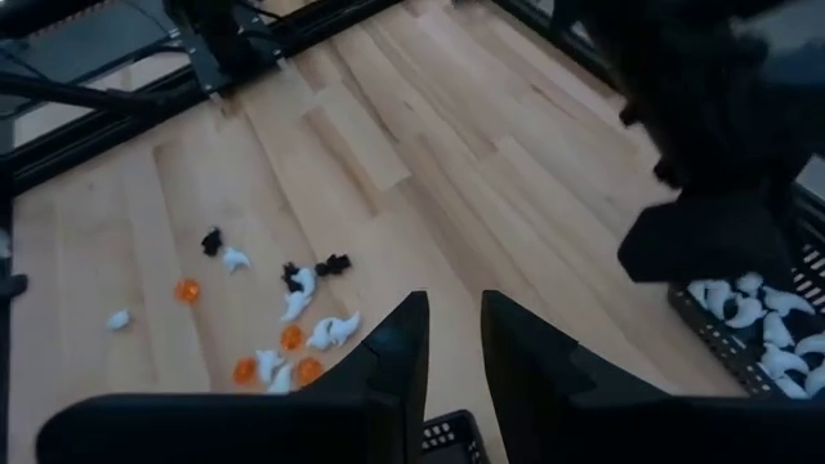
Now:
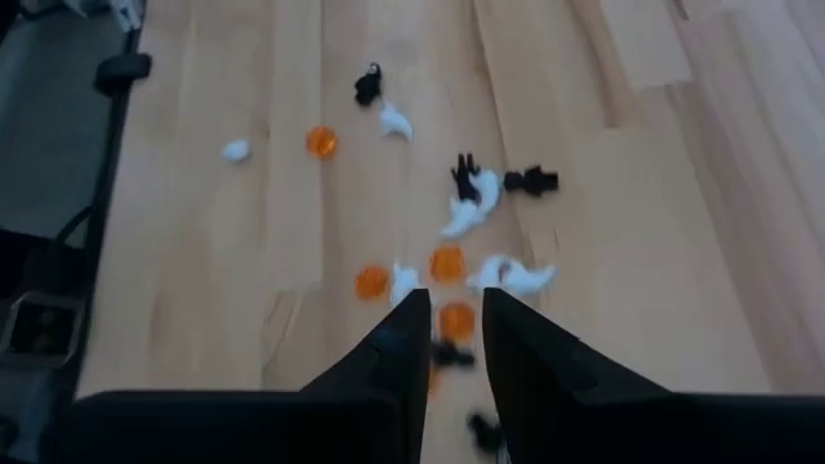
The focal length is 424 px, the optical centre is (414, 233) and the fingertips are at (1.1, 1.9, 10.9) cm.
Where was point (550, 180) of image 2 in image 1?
[344, 261]
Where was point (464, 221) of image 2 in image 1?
[296, 305]
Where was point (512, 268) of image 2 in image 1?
[333, 323]
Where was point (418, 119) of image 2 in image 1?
[251, 251]
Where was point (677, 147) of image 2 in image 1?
[412, 216]
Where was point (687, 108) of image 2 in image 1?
[412, 192]
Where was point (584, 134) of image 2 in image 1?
[359, 226]
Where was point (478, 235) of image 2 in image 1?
[308, 311]
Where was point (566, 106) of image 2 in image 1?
[344, 212]
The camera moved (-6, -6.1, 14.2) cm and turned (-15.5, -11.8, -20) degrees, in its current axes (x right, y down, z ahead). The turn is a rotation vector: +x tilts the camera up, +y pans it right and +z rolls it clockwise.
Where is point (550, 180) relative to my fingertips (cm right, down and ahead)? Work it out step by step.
In image 1: (344, 261)
Lens distortion: small
Without the rotation = (344, 261) rotated by (15.5, 11.8, 20) degrees = (445, 136)
Shift in x = 445 − 550 = -105 px
Pixels from centre = 445 − 414 = 31 px
Depth = (focal length × move right − pixels from centre × move ahead) ÷ shift = (424 × (-6) − 31 × 14.2) ÷ (-105) = (-2544 − 440.2) ÷ (-105) = -2984.2 ÷ (-105) = 28.4 cm
Right of the camera = (x − centre x) × depth ÷ focal length = (550 − 414) × 28.4 ÷ 424 = 9.1 cm
Down from the camera = (y − centre y) × depth ÷ focal length = (180 − 233) × 28.4 ÷ 424 = -3.5 cm
Offset = (right, down, depth) − fingertips = (9.1, -3.5, 28.4) − (1.1, 1.9, 10.9) = (8.0, -5.4, 17.5) cm
Would closing now pinch that exact spot? no
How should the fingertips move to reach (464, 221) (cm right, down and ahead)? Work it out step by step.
In image 1: (296, 305)
Lens distortion: small
Without the rotation = (296, 305) rotated by (15.5, 11.8, 20) degrees = (388, 163)
Shift in x = 388 − 464 = -76 px
Pixels from centre = 388 − 414 = -26 px
Depth = (focal length × move right − pixels from centre × move ahead) ÷ shift = (424 × (-6) − (-26) × 14.2) ÷ (-76) = (-2544 − (-369.2)) ÷ (-76) = -2174.8 ÷ (-76) = 28.6 cm
Right of the camera = (x − centre x) × depth ÷ focal length = (464 − 414) × 28.6 ÷ 424 = 3.4 cm
Down from the camera = (y − centre y) × depth ÷ focal length = (221 − 233) × 28.6 ÷ 424 = -0.8 cm
Offset = (right, down, depth) − fingertips = (3.4, -0.8, 28.6) − (1.1, 1.9, 10.9) = (2.3, -2.7, 17.7) cm
Would closing now pinch that exact spot? no
